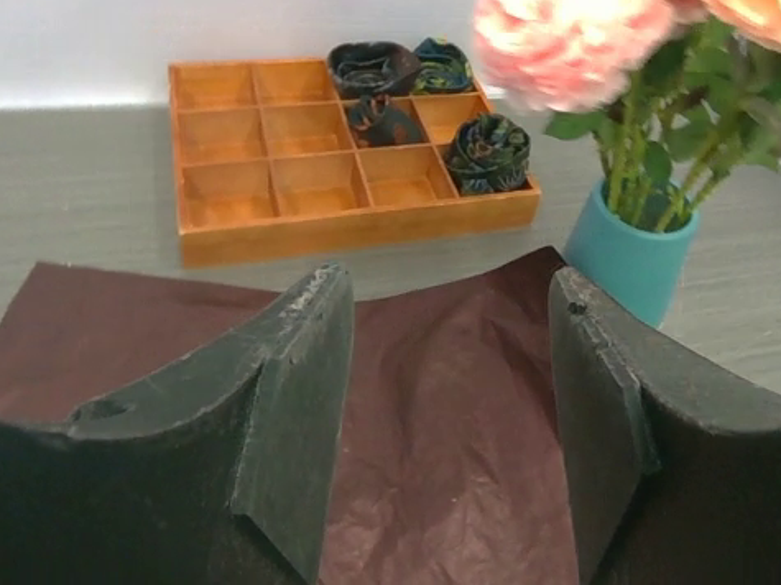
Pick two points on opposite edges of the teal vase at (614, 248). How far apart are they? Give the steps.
Physical size ≈ 7.7 cm
Edge pixels: (571, 234), (682, 271)
Size in the image = √((682 − 571)² + (271 − 234)²) = 117 px
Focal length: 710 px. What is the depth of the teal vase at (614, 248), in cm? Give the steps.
Distance from the camera = focal length × physical size ÷ size in the image = 710 × 7.7 ÷ 117 = 46.7 cm
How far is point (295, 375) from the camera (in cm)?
9.8
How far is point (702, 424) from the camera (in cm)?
6.3
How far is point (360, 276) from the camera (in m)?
0.66
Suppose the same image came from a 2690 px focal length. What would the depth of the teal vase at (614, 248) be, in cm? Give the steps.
Distance from the camera = focal length × physical size ÷ size in the image = 2690 × 7.7 ÷ 117 = 177.0 cm
